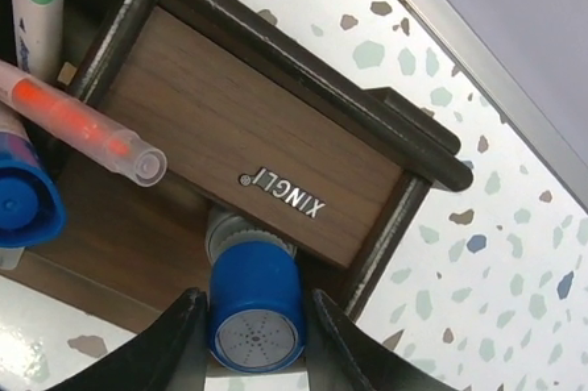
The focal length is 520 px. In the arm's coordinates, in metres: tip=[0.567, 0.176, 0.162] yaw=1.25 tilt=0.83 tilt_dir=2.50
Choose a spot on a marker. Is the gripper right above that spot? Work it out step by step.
Marker: at (111, 145)
Where the gripper would land: (255, 295)
Error right in the image: about -0.039 m
Error up in the image: about 0.040 m
Image right, in the arm's axes = (cos(yaw), sin(yaw)) = (cos(1.25), sin(1.25)) = (0.315, 0.949)
Image up, in the arm's axes = (-sin(yaw), cos(yaw)) = (-0.949, 0.315)
Move = error right * image right + error up * image up = -0.039 * (0.315, 0.949) + 0.040 * (-0.949, 0.315) = (-0.050, -0.024) m
Target = tip + move = (0.567, 0.176) + (-0.050, -0.024) = (0.517, 0.152) m
Distance to move = sqrt((-0.050)^2 + (-0.024)^2) = 0.055 m
Lined up (within 0.02 m)? 0.055 >= 0.02, so no
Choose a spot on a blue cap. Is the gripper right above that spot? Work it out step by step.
Blue cap: at (257, 327)
Where the gripper would land: (255, 295)
Error right in the image: about -0.005 m
Error up in the image: about -0.005 m
Image right, in the arm's axes = (cos(yaw), sin(yaw)) = (cos(1.25), sin(1.25)) = (0.315, 0.949)
Image up, in the arm's axes = (-sin(yaw), cos(yaw)) = (-0.949, 0.315)
Move = error right * image right + error up * image up = -0.005 * (0.315, 0.949) + (-0.005) * (-0.949, 0.315) = (0.003, -0.006) m
Target = tip + move = (0.567, 0.176) + (0.003, -0.006) = (0.570, 0.170) m
Distance to move = sqrt(0.003^2 + (-0.006)^2) = 0.007 m
Lined up (within 0.02 m)? 0.007 < 0.02, so yes
